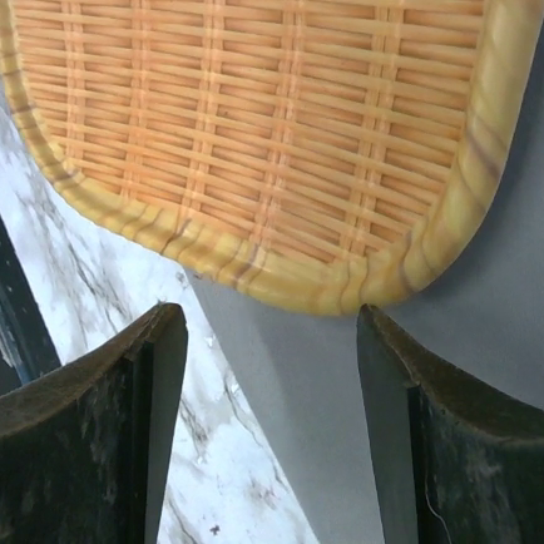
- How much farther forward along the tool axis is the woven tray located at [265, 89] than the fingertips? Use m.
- 0.060 metres.
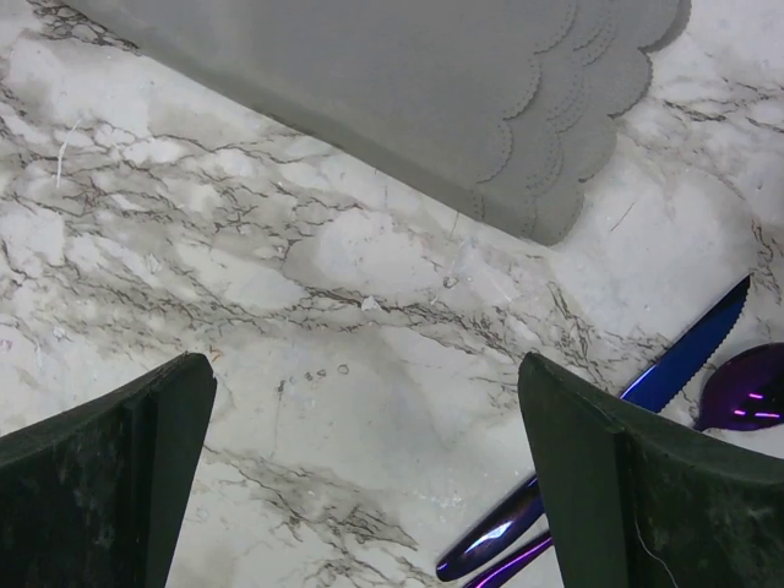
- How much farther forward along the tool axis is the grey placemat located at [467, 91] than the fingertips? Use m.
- 0.165 metres.
